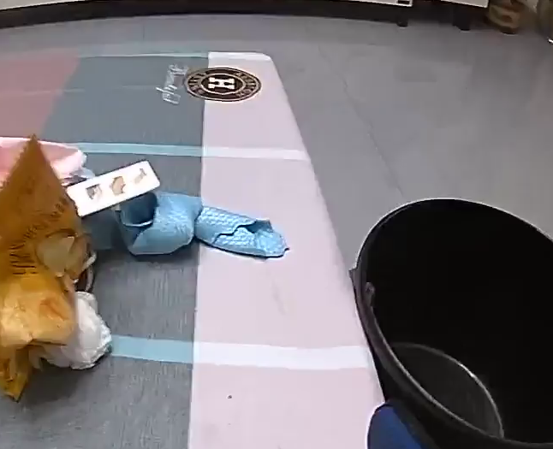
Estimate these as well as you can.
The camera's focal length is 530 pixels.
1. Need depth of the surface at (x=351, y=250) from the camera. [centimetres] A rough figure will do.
99
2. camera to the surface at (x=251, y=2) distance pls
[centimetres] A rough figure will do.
187
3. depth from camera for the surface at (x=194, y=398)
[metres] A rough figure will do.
0.26
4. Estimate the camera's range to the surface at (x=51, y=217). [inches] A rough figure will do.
9
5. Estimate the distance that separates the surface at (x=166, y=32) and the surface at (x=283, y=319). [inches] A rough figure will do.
64
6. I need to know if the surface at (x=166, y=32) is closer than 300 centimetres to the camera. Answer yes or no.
Yes.
